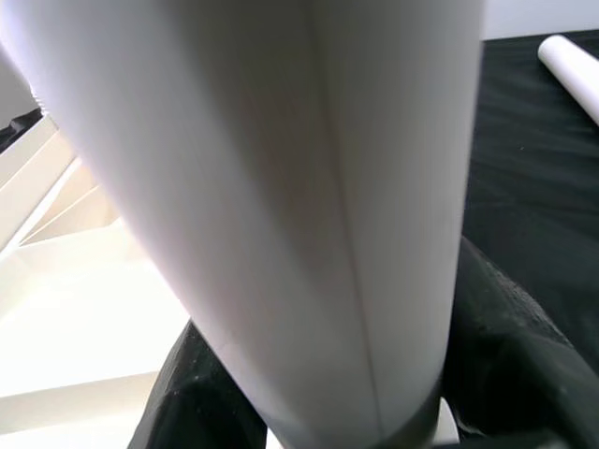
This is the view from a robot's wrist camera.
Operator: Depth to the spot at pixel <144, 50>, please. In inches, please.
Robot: 1.5 inches
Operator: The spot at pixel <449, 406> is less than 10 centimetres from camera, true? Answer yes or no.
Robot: yes
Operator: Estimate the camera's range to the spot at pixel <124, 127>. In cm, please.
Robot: 4.4 centimetres
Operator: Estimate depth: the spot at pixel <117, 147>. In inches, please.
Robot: 1.8 inches
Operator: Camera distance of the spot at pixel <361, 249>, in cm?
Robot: 5.3 centimetres
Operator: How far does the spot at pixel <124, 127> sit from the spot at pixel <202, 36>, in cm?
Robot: 1.4 centimetres
